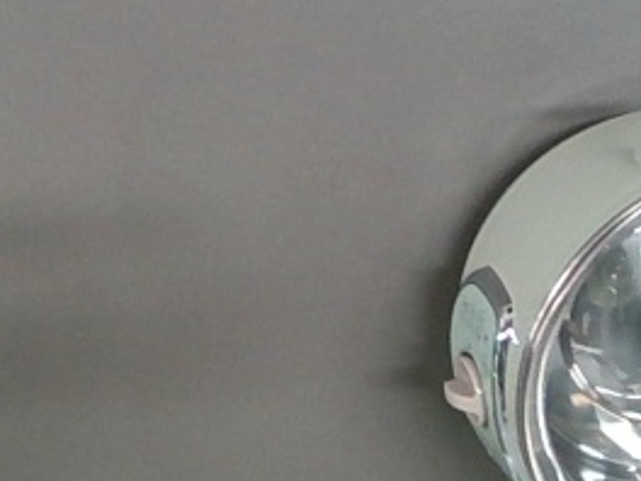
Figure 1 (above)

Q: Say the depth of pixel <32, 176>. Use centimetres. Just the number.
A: 55.1
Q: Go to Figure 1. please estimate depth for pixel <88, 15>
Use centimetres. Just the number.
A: 52.7
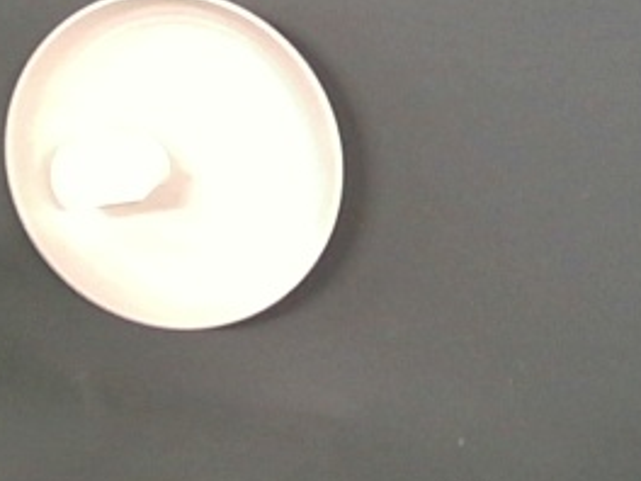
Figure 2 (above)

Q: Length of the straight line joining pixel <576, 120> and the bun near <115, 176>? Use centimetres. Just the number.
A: 25.0
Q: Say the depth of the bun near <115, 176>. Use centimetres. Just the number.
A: 51.0
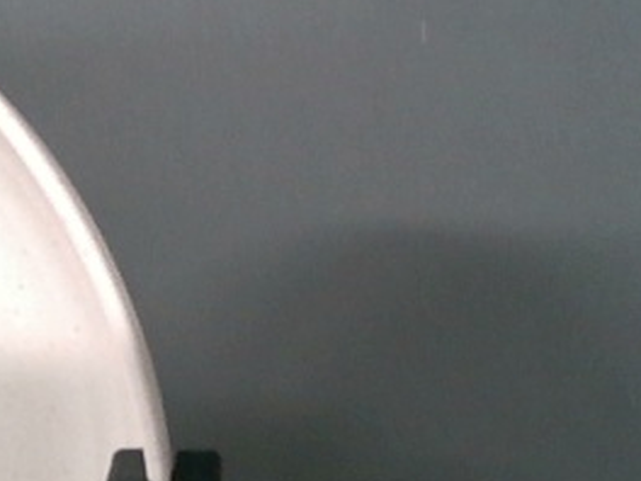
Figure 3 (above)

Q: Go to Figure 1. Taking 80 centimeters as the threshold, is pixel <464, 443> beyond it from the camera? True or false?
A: False.
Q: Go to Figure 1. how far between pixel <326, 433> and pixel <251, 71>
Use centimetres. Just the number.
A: 24.1
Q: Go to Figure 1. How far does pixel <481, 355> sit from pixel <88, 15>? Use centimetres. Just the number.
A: 29.0
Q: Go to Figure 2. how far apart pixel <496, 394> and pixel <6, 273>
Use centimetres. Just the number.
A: 31.1
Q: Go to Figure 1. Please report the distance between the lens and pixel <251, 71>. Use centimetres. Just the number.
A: 54.8
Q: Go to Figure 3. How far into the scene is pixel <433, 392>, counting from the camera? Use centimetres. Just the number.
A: 36.3
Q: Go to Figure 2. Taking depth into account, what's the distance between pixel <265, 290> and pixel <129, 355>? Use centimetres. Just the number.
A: 11.4
